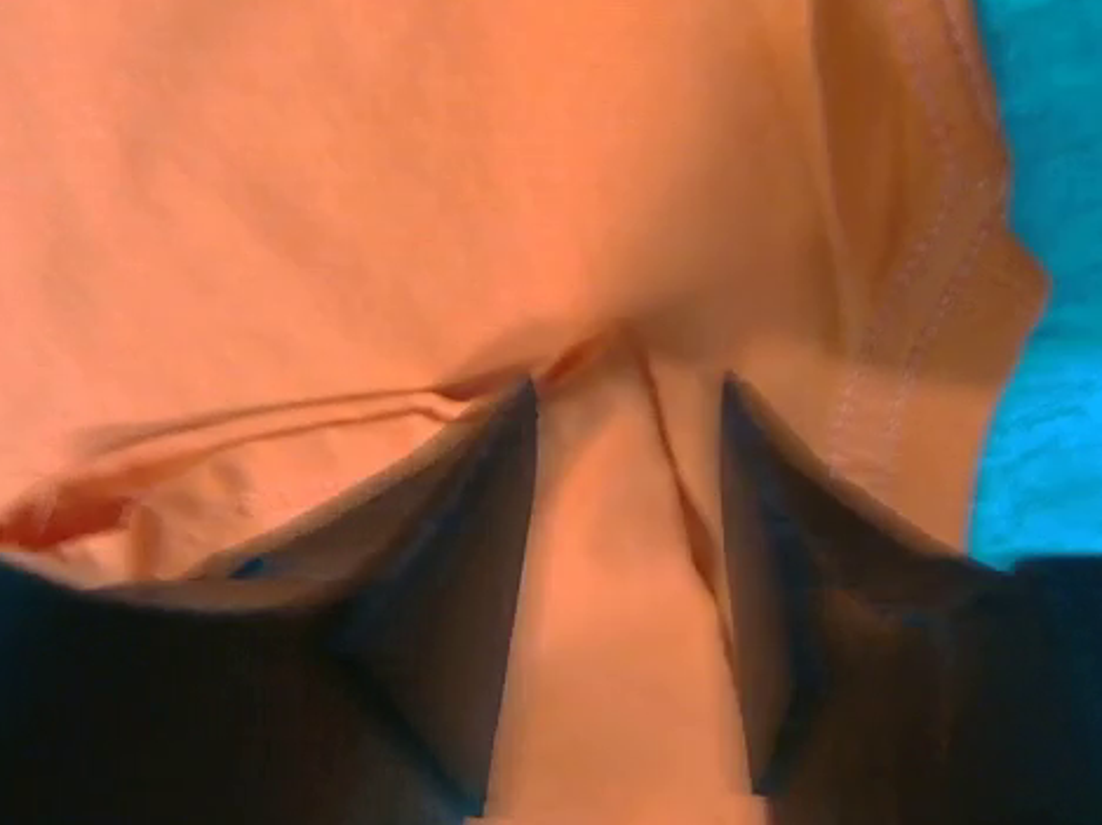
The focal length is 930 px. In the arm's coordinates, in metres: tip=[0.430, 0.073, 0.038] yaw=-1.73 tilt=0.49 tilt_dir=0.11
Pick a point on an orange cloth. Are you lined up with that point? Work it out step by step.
Orange cloth: at (353, 76)
Going straight down, the gripper lands at: (649, 335)
Error right in the picture ~ -0.051 m
Error up in the picture ~ 0.047 m
Picture right, in the arm's axes = (cos(yaw), sin(yaw)) = (cos(-1.73), sin(-1.73)) = (-0.159, -0.987)
Picture up, in the arm's axes = (-sin(yaw), cos(yaw)) = (0.987, -0.159)
Move = error right * picture right + error up * picture up = -0.051 * (-0.159, -0.987) + 0.047 * (0.987, -0.159) = (0.054, 0.043) m
Target = tip + move = (0.430, 0.073) + (0.054, 0.043) = (0.484, 0.116) m
Distance to move = sqrt(0.054**2 + 0.043**2) = 0.069 m
Lined up (within 0.02 m)? 0.069 >= 0.02, so no
